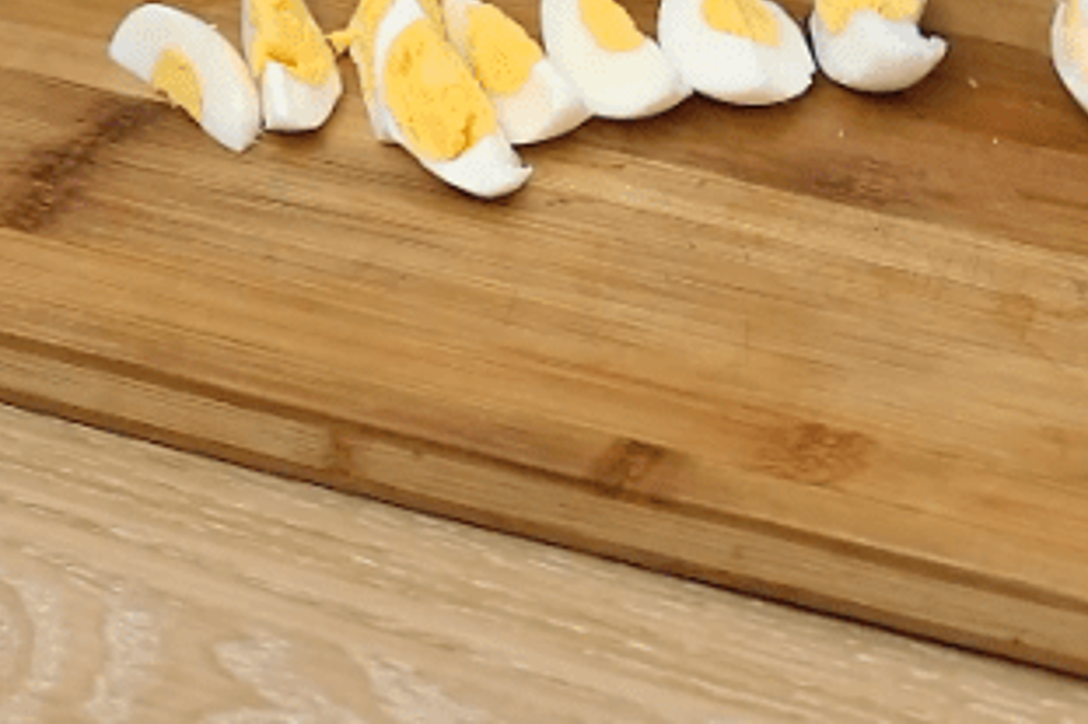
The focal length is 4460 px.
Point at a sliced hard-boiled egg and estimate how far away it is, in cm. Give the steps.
Position in the image: (439, 103)
Endpoints: (386, 8), (495, 197)
Size in pixels = sqrt((495 - 386)**2 + (197 - 8)**2) = 218 px
True size ~ 5.0 cm
Depth = focal length * true size / size in pixels = 4460 * 5.0 / 218 = 102.3 cm
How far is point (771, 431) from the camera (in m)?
0.94
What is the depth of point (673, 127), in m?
1.04
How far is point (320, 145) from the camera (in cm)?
103.7
